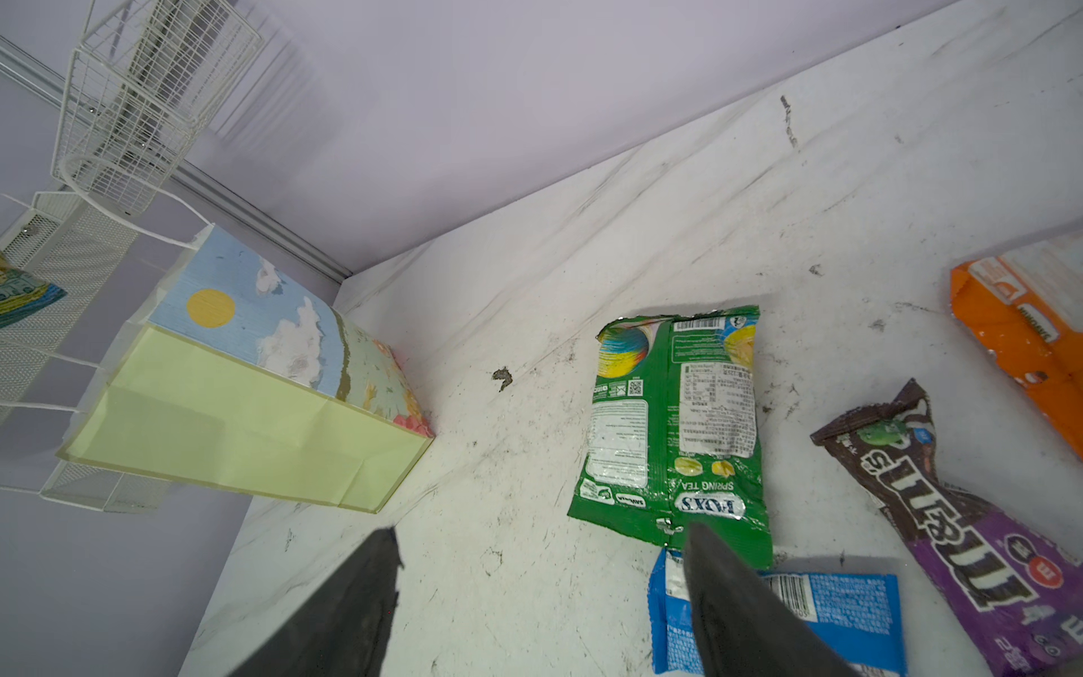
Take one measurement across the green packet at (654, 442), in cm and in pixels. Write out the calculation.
True size ≈ 11.7 cm
Endpoints: (588, 446), (757, 437)
Apparent size = √((757 - 588)² + (446 - 437)²) = 169 px
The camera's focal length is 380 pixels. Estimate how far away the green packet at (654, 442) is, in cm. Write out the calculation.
Depth = focal length × true size / apparent size = 380 × 11.7 / 169 = 26.3 cm
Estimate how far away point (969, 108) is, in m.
0.278
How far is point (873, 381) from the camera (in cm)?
24.1
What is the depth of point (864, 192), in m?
0.294
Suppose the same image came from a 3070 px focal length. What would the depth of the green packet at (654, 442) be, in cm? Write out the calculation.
Depth = focal length × true size / apparent size = 3070 × 11.7 / 169 = 212.5 cm
